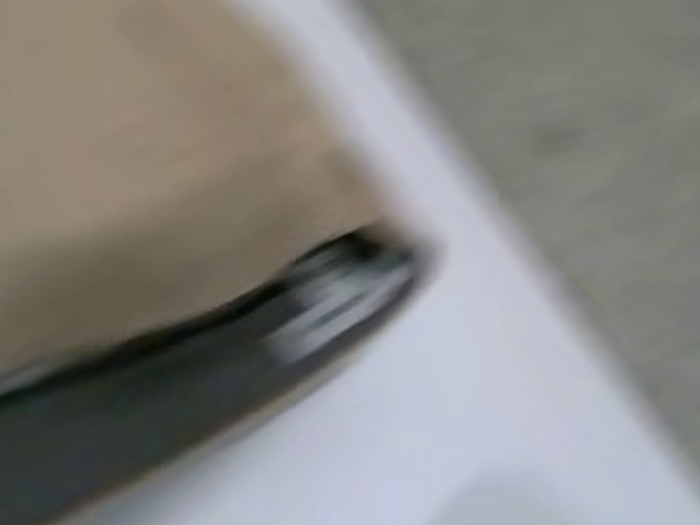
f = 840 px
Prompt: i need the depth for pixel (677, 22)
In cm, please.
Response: 55.6 cm

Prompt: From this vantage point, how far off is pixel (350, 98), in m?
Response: 0.575 m

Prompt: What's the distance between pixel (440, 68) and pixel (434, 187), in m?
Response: 0.115 m

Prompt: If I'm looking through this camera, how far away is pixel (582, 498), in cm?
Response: 49.9 cm

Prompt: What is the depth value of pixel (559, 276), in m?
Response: 0.644 m

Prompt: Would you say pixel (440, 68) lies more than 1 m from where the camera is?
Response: no

